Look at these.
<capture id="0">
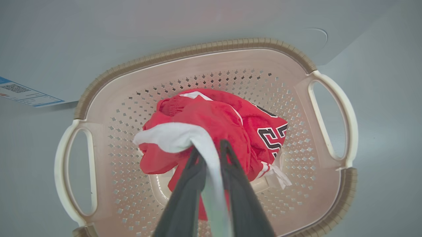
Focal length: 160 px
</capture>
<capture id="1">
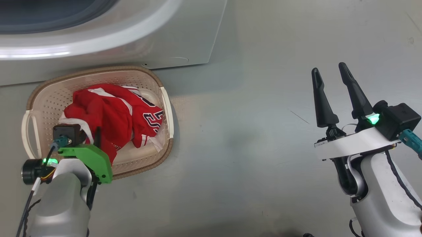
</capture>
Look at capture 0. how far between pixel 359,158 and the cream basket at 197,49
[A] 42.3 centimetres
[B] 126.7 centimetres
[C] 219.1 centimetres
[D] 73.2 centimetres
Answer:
[A]
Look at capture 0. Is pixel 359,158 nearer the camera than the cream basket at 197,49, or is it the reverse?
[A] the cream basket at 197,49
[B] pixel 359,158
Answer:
[A]
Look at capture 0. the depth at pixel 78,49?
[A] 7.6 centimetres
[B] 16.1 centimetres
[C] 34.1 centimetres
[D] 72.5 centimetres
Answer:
[B]
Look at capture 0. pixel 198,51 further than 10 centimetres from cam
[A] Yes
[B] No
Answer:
[A]
